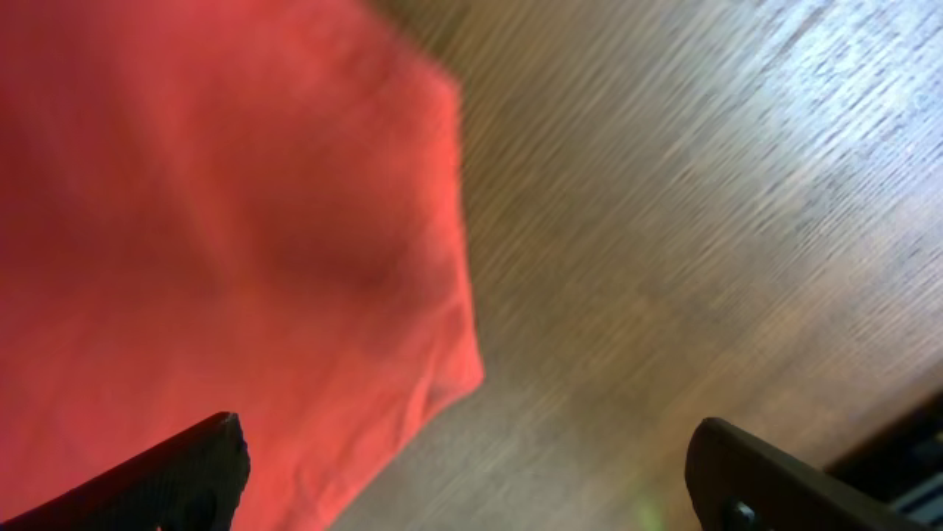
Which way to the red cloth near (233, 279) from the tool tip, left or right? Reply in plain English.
Easy: left.
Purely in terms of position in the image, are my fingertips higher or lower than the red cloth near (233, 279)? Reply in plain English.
The fingertips are lower in the image.
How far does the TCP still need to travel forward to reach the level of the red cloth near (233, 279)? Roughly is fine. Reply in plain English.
About 7 cm, forward only.
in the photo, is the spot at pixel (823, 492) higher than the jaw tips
No.
